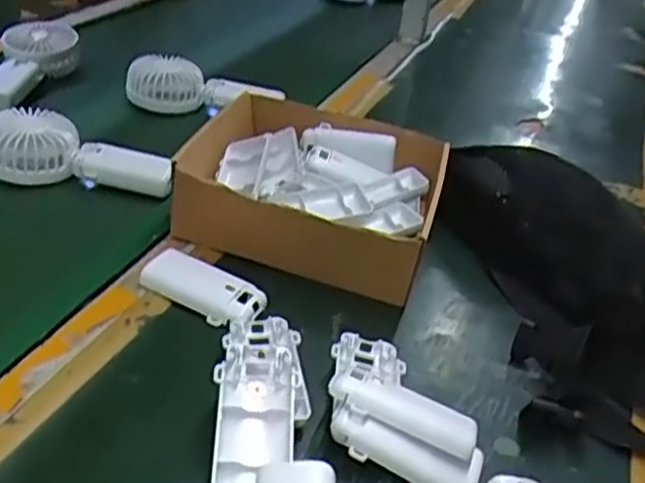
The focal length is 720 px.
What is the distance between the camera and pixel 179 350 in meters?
0.498

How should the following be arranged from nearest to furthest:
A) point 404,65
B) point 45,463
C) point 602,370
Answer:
point 45,463 < point 602,370 < point 404,65

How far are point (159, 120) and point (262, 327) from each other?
46.9cm

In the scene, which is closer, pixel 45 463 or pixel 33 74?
pixel 45 463

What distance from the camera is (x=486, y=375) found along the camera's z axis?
542 millimetres

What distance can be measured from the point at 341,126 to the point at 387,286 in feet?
0.740

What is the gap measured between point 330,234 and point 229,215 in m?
0.085

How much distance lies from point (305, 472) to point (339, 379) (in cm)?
7.1

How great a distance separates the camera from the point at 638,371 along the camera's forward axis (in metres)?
0.520

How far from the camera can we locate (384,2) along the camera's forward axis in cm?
170.0

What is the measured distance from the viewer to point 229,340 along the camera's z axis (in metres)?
0.498

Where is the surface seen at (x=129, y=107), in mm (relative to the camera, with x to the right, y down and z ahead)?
(-245, -170, 911)

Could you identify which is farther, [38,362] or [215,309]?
[215,309]

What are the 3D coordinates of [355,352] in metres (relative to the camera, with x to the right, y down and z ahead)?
(0.024, 0.080, 0.515)

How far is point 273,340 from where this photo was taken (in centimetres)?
51.7

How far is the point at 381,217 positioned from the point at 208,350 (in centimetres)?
21.0

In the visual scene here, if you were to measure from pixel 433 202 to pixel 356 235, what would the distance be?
0.131m

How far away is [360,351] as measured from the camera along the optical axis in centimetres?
52.4

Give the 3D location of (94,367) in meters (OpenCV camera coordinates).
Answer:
(-0.152, 0.084, 0.477)

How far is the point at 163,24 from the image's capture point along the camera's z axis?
47.15 inches

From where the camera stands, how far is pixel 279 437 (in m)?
0.425

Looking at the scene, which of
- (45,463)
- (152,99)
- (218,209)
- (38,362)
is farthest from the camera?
(152,99)

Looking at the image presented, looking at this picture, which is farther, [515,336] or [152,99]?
[152,99]
